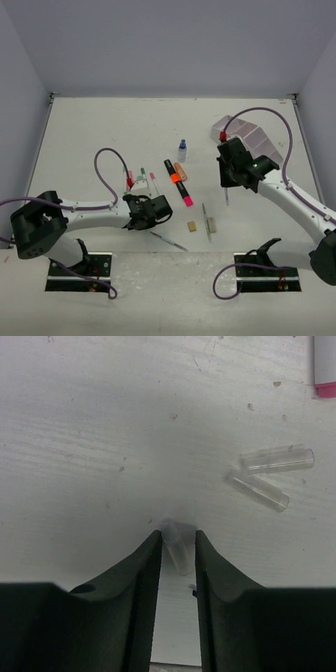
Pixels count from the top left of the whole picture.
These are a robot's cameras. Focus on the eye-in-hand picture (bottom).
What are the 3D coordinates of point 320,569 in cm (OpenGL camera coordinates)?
(9.3, -4.0, -15.9)

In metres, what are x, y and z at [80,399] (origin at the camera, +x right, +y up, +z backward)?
(-0.040, 0.048, -0.128)

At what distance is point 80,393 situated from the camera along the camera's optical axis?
0.416ft

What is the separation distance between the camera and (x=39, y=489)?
144 millimetres

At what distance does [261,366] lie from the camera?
0.396 feet

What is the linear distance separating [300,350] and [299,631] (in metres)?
0.129

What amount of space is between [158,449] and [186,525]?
43mm

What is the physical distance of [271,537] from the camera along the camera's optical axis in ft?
0.496

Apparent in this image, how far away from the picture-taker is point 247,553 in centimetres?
15.5

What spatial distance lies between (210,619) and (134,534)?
0.090 metres

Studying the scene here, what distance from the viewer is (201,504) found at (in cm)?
14.5

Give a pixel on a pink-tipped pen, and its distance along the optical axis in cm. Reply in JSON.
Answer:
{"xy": [330, 365], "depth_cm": 11.1}

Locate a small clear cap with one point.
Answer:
[179,552]

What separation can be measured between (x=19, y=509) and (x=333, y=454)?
166 millimetres

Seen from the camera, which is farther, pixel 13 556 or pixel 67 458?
pixel 13 556

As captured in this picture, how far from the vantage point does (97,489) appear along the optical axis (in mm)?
143

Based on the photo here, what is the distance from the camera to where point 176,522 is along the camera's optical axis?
0.149 m

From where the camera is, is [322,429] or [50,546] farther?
[50,546]
